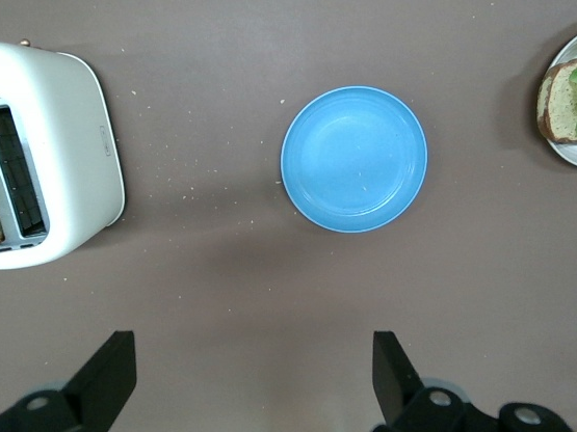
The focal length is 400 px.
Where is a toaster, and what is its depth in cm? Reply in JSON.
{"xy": [29, 102], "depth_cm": 37.4}
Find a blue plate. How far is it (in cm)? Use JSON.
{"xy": [355, 151], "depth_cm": 55.5}
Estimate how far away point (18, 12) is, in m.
0.504
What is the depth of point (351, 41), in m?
0.532
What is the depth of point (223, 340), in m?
0.611
